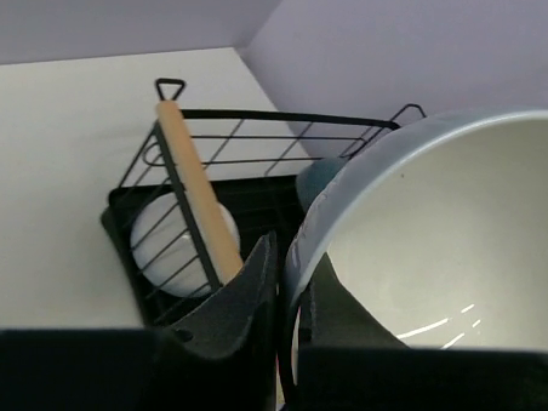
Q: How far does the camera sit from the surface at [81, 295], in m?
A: 0.519 meters
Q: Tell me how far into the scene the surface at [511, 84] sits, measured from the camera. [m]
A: 0.655 meters
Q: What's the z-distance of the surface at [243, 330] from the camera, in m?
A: 0.078 meters
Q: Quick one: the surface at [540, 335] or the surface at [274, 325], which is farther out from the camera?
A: the surface at [540, 335]
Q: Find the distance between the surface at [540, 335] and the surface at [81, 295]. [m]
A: 0.465 meters
